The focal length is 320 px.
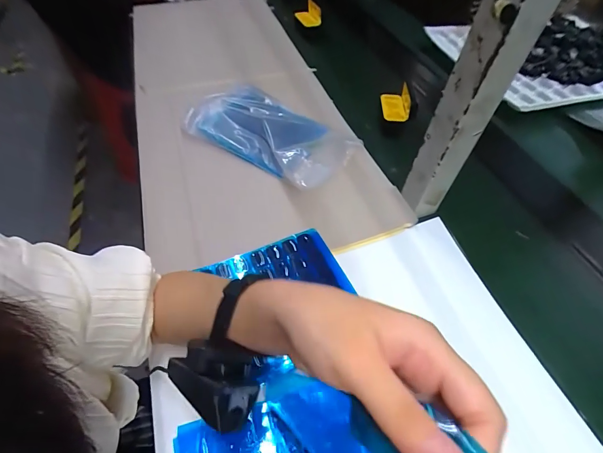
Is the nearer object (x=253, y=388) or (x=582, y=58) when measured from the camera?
(x=253, y=388)

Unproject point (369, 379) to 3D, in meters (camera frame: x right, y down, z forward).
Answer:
(0.027, 0.060, 0.127)

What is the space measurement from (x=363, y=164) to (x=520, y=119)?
1.213 feet

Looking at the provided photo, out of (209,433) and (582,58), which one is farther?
(582,58)

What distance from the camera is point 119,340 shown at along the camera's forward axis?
0.858ft

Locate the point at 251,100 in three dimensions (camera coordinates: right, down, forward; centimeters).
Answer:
(-9.5, -23.8, 60.9)

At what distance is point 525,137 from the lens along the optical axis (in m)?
0.662

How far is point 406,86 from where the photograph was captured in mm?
585

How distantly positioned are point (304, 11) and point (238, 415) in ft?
3.258

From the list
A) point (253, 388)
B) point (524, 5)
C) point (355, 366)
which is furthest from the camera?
point (524, 5)

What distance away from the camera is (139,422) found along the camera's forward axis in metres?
0.399

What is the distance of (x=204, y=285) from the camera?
28.7 centimetres

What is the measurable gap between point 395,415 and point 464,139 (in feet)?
1.024

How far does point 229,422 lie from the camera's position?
187mm

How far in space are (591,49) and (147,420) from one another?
1.157m

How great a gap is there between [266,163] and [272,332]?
381mm

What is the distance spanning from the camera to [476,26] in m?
0.279

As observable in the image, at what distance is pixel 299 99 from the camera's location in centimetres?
71.3

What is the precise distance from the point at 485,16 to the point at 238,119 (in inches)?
15.93

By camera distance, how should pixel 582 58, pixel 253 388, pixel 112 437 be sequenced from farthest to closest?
pixel 582 58, pixel 112 437, pixel 253 388

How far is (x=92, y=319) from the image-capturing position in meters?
0.245

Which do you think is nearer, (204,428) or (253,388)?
(253,388)

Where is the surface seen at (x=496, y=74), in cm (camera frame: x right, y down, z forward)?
(17.4, -13.5, 28.7)
